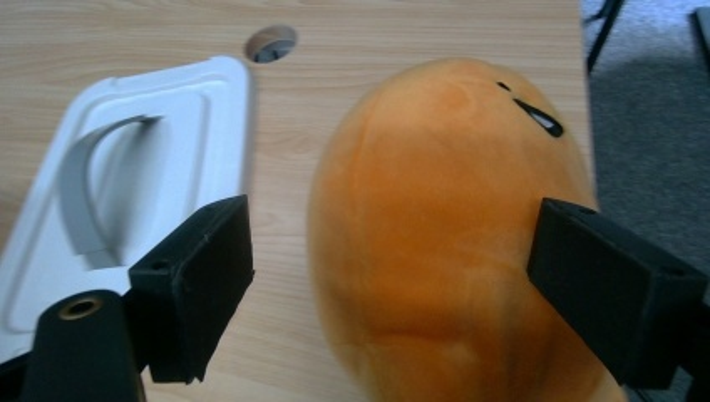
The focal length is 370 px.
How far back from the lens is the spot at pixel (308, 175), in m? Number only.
0.25
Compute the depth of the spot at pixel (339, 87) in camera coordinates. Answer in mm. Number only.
283
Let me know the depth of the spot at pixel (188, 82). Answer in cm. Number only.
30
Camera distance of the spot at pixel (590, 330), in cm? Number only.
8
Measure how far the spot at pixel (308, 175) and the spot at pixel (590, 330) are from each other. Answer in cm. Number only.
20
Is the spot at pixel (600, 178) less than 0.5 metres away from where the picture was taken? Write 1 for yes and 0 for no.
0
